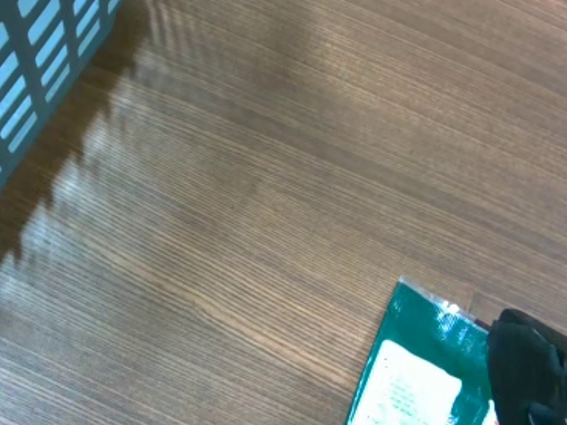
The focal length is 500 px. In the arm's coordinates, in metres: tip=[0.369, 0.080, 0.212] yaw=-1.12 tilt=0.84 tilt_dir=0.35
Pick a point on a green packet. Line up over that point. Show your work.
Green packet: at (422, 393)
Going straight down, the gripper lands at: (189, 353)
Gap right in the picture ~ 0.141 m
Gap up in the picture ~ -0.021 m
Picture right, in the arm's axes = (cos(yaw), sin(yaw)) = (cos(-1.12), sin(-1.12)) = (0.436, -0.900)
Picture up, in the arm's axes = (-sin(yaw), cos(yaw)) = (0.900, 0.436)
Move = gap right * picture right + gap up * picture up = 0.141 * (0.436, -0.900) + (-0.021) * (0.900, 0.436) = (0.043, -0.136) m
Goal = tip + move = (0.369, 0.080) + (0.043, -0.136) = (0.412, -0.056) m
Distance to move = sqrt(0.043**2 + (-0.136)**2) = 0.143 m
Lined up before moving (within 0.02 m)? 0.143 >= 0.02, so no
